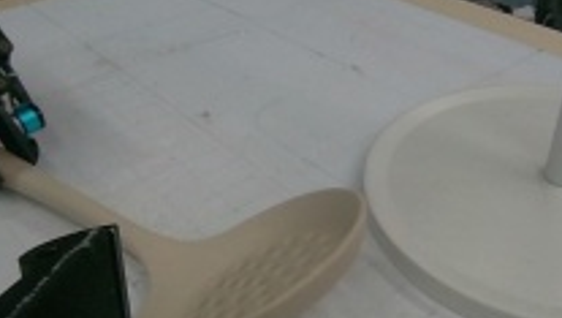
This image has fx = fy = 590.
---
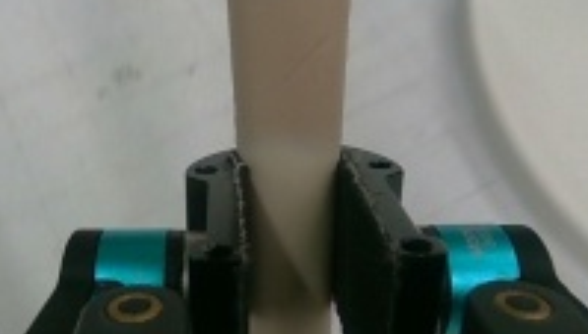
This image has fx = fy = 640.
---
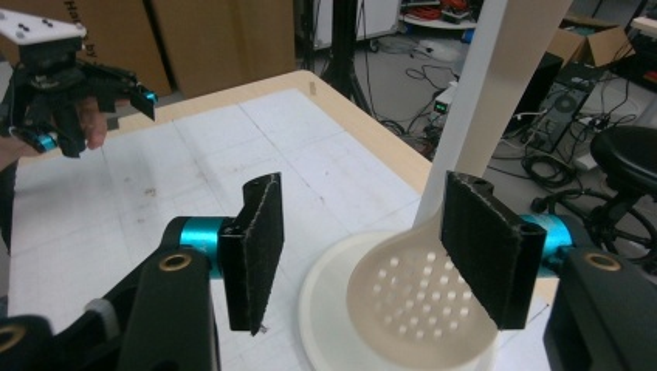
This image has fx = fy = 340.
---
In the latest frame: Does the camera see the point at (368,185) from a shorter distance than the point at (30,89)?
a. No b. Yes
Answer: a
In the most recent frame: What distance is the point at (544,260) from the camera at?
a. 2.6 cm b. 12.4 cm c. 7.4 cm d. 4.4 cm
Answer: c
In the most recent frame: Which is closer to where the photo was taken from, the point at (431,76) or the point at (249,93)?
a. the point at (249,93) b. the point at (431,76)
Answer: a
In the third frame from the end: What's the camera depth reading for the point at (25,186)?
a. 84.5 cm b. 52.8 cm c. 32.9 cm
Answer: c
